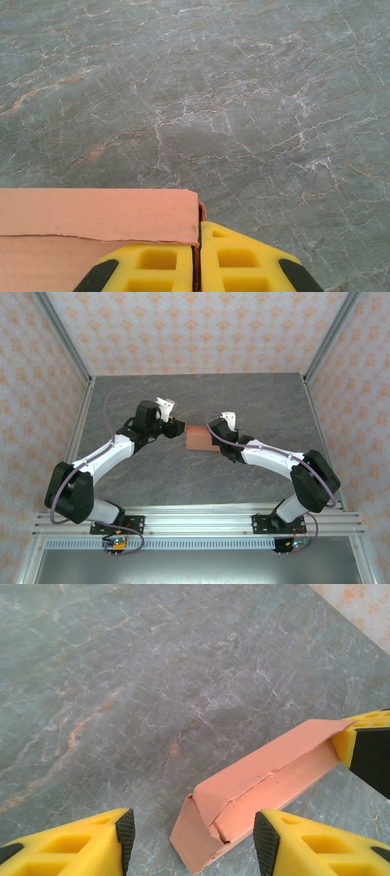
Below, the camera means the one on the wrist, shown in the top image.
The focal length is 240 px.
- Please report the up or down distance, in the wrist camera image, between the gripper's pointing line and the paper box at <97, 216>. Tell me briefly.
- Should be 0.3 inches up.
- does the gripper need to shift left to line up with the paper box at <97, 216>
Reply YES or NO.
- YES
